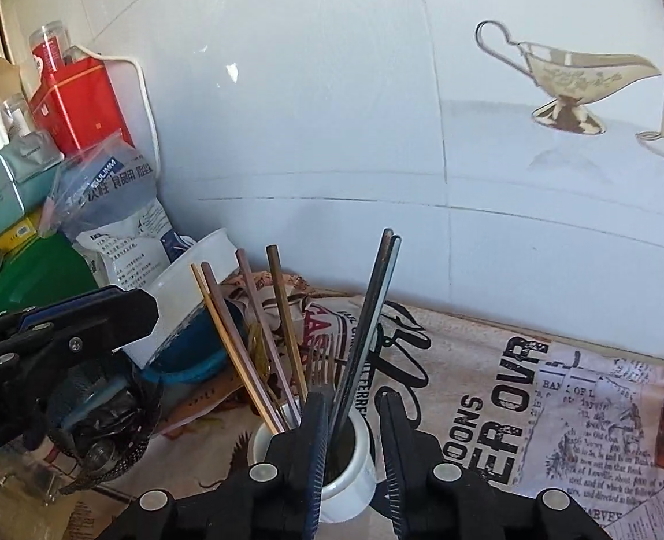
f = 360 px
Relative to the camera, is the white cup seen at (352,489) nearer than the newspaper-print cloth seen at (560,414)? yes
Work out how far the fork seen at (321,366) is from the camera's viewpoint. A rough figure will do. 16 in
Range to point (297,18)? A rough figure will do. 10 in
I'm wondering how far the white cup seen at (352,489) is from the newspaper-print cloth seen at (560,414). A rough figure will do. 9 in
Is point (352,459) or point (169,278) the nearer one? point (352,459)
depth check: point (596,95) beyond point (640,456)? no
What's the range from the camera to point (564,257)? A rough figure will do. 10 in
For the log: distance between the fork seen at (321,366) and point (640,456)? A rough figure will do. 15 in
